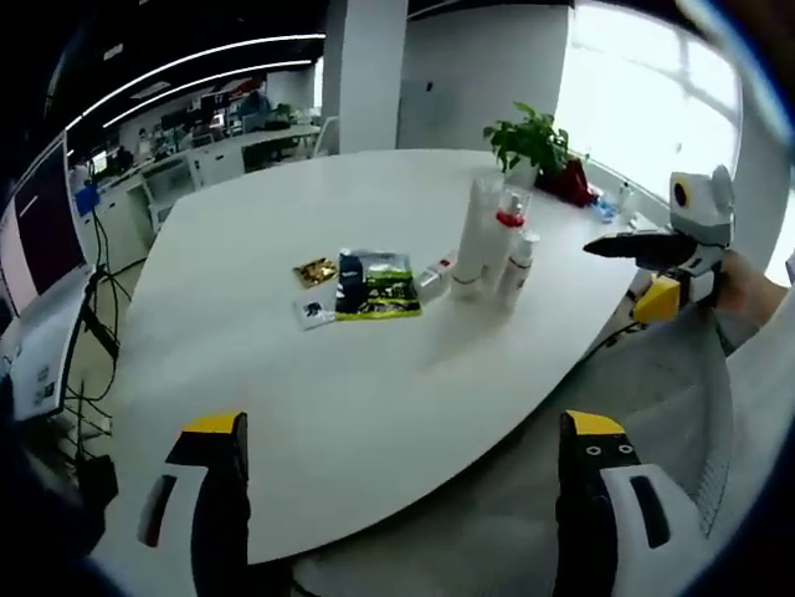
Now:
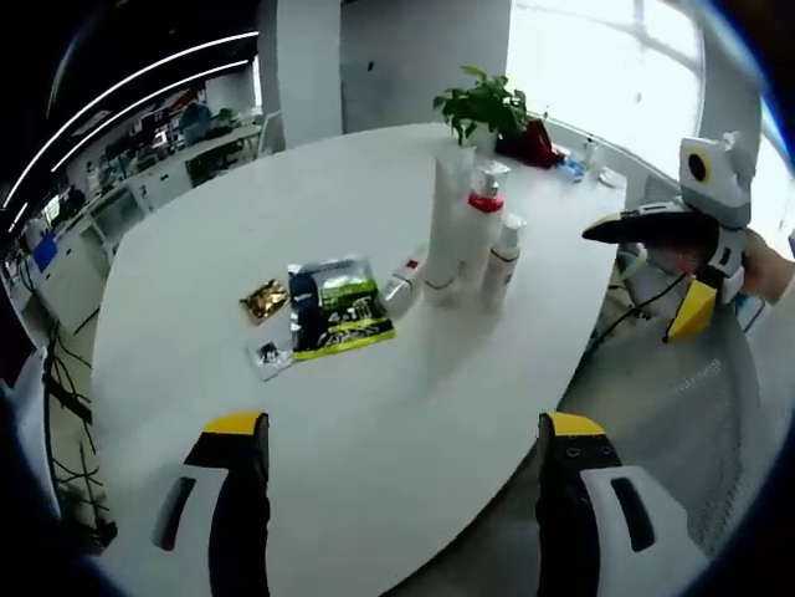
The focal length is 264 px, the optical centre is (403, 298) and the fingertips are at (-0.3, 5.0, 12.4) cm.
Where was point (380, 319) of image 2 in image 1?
[411, 300]
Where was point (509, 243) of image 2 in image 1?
[525, 253]
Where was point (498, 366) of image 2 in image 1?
[503, 352]
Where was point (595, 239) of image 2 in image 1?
[594, 252]
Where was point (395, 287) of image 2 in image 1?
[429, 278]
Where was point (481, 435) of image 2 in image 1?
[480, 404]
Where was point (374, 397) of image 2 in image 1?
[397, 357]
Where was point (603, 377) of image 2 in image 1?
[599, 376]
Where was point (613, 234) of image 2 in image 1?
[608, 249]
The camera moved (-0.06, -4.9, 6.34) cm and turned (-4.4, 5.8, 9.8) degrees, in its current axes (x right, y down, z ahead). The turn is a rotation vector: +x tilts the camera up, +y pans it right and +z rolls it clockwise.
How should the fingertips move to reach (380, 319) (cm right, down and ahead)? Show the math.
Match in image 1: (411, 300)
Lens distortion: small
Without the rotation = (411, 300) rotated by (4.4, -5.8, -9.8) degrees = (383, 281)
Shift in y = 281 − 319 = -38 px
Pixels from centre = 281 − 298 = -17 px
Depth = (focal length × move down − pixels from centre × move ahead) / shift = (264 × (-4.9) − (-17) × 6.34) / (-38) = (-1293.6 − (-107.78)) / (-38) = -1185.82 / (-38) = 31.2 cm
Right of the camera = (x − centre x) × depth / focal length = (380 − 403) × 31.2 / 264 = -2.7 cm
Down from the camera = (y − centre y) × depth / focal length = (319 − 298) × 31.2 / 264 = 2.5 cm
From the fingertips = (right, down, depth) − fingertips = (-2.7, 2.5, 31.2) − (-0.3, 5.0, 12.4) = (-2.4, -2.5, 18.8) cm
Between the fingers? no
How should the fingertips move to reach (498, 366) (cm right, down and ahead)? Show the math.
Match in image 1: (503, 352)
Lens distortion: small
Without the rotation = (503, 352) rotated by (4.4, -5.8, -9.8) degrees = (478, 315)
Shift in y = 315 − 366 = -51 px
Pixels from centre = 315 − 298 = 17 px
Depth = (focal length × move down − pixels from centre × move ahead) / shift = (264 × (-4.9) − 17 × 6.34) / (-51) = (-1293.6 − 107.78) / (-51) = -1401.38 / (-51) = 27.5 cm
Right of the camera ≈ 10.7 cm
Down from the camera ≈ 7.6 cm
From the fingertips = (right, down, depth) − fingertips = (10.7, 7.6, 27.5) − (-0.3, 5.0, 12.4) = (11.0, 2.6, 15.1) cm
Between the fingers? no
